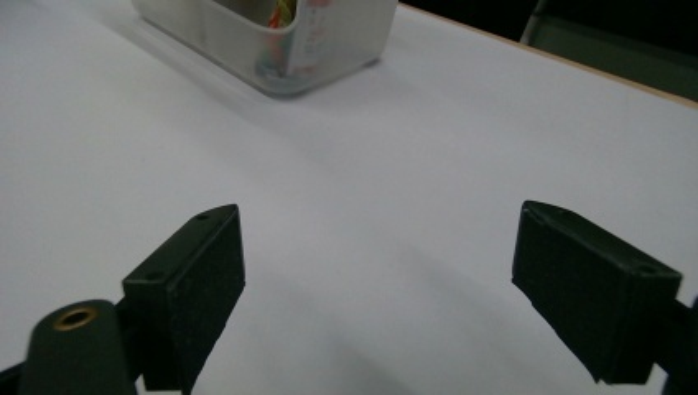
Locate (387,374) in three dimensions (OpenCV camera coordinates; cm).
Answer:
(1.5, 6.7, 13.5)

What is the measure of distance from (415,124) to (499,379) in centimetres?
17.0

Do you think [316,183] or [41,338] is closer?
[41,338]

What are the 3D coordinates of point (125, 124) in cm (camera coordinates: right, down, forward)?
(-13.9, -4.6, 22.3)

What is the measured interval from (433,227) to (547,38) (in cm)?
165.5

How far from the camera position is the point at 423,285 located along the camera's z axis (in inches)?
6.46

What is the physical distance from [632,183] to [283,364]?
247 millimetres

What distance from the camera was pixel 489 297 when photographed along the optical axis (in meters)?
0.16

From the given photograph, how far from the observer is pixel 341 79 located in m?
0.29

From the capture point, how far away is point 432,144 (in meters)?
0.24

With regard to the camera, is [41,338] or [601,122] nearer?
[41,338]

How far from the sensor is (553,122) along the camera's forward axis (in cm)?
27.9

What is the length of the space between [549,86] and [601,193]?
0.461 feet

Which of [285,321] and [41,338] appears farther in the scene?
[285,321]

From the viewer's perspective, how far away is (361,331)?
146 millimetres

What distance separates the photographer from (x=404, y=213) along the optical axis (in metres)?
0.19

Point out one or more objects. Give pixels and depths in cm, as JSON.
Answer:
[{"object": "bin", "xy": [272, 50], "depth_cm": 22.8}]

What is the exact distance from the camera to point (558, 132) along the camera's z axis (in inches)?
10.63
